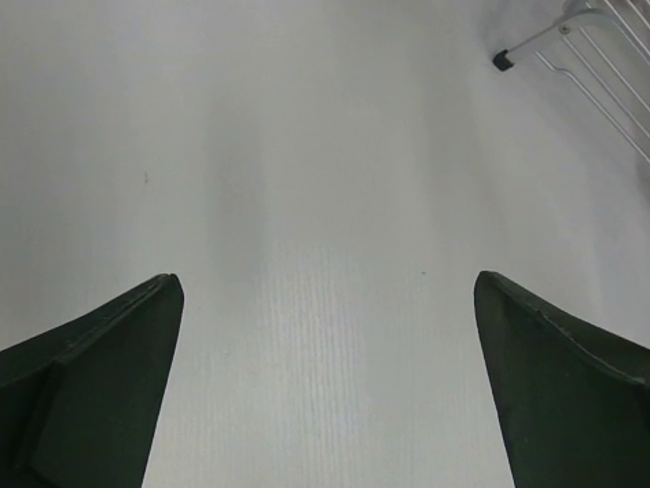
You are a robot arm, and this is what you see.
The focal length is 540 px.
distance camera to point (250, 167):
34.7 centimeters
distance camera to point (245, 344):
33.9 centimeters
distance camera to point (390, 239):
38.6 centimeters
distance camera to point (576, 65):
47.6 centimeters
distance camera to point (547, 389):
10.0 centimeters
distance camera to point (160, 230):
32.1 centimeters
